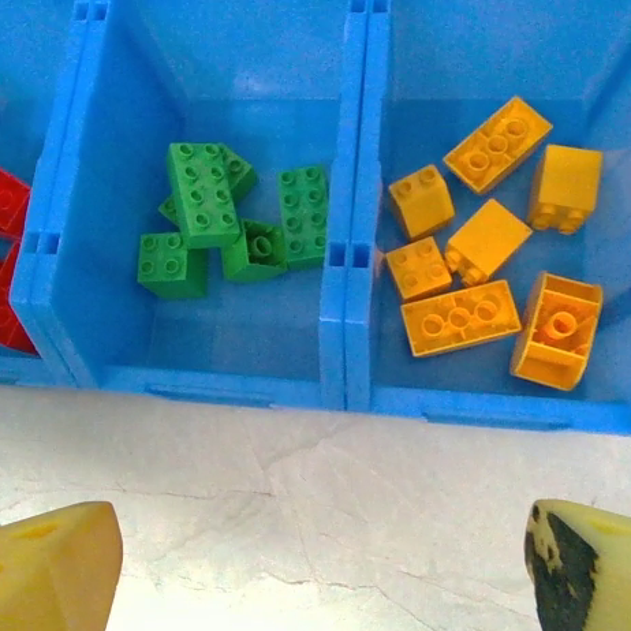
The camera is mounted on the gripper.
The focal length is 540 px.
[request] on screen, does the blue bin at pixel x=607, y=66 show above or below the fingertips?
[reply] Above
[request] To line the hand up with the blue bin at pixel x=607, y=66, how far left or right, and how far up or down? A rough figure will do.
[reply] Right 17cm, up 7cm
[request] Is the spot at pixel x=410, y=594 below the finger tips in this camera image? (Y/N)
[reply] Y
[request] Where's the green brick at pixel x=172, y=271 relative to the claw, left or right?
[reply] Left
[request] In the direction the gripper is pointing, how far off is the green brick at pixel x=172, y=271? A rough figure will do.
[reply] 24cm
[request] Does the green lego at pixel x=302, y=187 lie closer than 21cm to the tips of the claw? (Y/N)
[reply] N
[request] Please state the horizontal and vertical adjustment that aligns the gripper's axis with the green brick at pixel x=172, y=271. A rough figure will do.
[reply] Left 9cm, down 4cm
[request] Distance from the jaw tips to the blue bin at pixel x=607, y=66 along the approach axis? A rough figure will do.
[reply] 29cm
